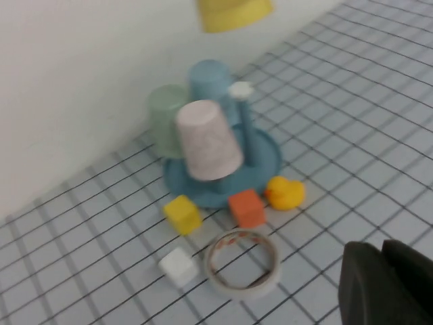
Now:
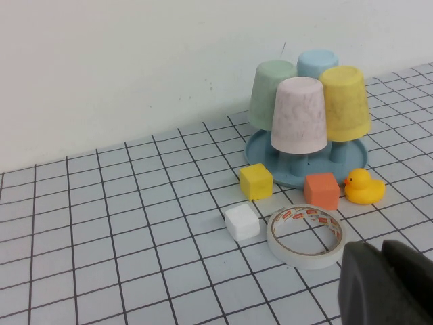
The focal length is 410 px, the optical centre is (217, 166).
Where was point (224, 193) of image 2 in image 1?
[154, 234]
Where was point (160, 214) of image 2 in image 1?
[95, 278]
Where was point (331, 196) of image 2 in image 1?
[257, 213]
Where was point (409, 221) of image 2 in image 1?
[334, 217]
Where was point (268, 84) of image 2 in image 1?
[166, 116]
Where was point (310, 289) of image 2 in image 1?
[260, 321]
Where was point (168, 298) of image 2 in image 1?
out of view
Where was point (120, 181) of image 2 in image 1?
[42, 250]
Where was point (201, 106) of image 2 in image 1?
[107, 137]
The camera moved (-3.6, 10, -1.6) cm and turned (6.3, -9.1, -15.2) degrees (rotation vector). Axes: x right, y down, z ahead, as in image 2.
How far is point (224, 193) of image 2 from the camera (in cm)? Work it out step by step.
In image 1: (154, 234)
Lens distortion: small
With the camera's turn undone = (154, 234) rotated by (-6.3, 9.1, 15.2) degrees = (197, 269)
Disparity in y = 269 - 193 = 76 px
Pixels from centre = 269 - 166 = 103 px
Depth = (focal length * move down - pixels from centre * move ahead) / disparity = (410 * 10 - 103 * (-1.6)) / 76 = (4100 - (-164.8)) / 76 = 4264.8 / 76 = 56.1 cm
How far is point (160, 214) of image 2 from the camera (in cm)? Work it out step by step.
In image 1: (95, 278)
Lens distortion: small
With the camera's turn undone = (95, 278) rotated by (-6.3, 9.1, 15.2) degrees = (129, 294)
Disparity in y = 294 - 214 = 80 px
Pixels from centre = 294 - 166 = 128 px
Depth = (focal length * move down - pixels from centre * move ahead) / disparity = (410 * 10 - 128 * (-1.6)) / 80 = (4100 - (-204.8)) / 80 = 4304.8 / 80 = 53.8 cm
